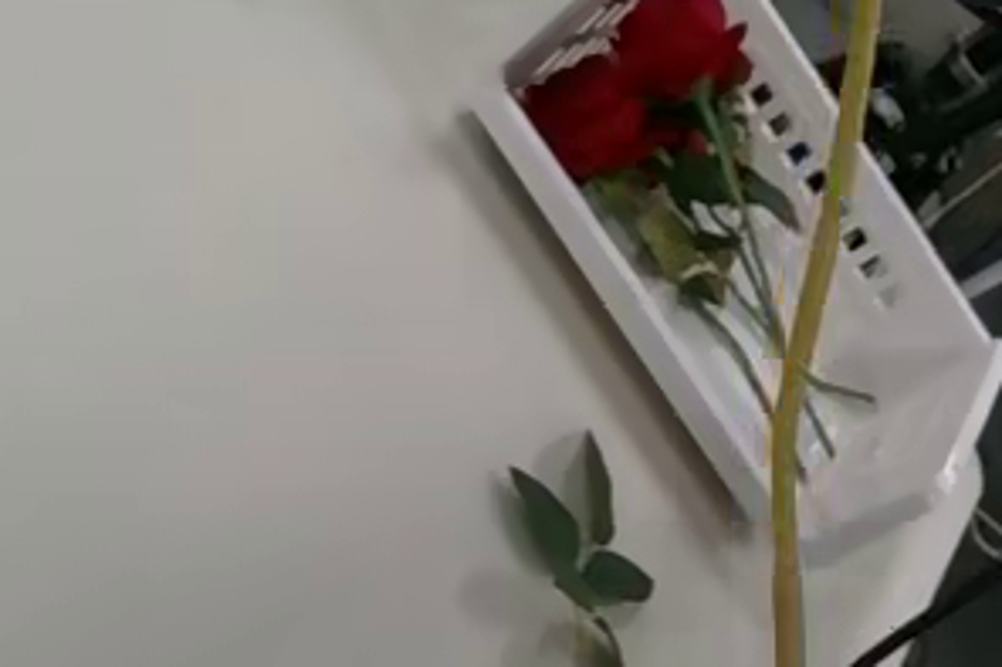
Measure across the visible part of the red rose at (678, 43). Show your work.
Physical span ≈ 7.7 cm
Endpoints: (617, 56), (743, 31)
Span in the image = √((743 − 617)² + (56 − 31)²) = 128 px
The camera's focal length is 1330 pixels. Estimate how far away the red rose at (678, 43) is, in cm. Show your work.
Distance = focal length × physical span / span in the image = 1330 × 7.7 / 128 = 80.0 cm
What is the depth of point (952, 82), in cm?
133.7
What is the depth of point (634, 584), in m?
0.684
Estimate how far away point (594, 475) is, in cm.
70.6
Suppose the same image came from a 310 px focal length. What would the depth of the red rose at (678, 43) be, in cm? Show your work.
Distance = focal length × physical span / span in the image = 310 × 7.7 / 128 = 18.6 cm
